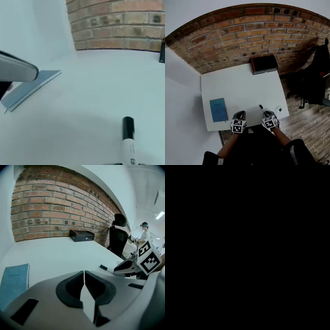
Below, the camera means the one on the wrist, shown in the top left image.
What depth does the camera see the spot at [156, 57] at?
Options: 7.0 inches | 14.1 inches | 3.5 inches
14.1 inches
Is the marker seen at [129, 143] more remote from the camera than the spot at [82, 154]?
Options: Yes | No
No
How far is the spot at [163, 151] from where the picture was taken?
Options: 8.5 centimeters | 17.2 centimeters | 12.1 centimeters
8.5 centimeters
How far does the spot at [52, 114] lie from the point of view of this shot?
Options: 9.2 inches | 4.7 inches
9.2 inches
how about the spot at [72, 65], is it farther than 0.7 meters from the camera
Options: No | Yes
No
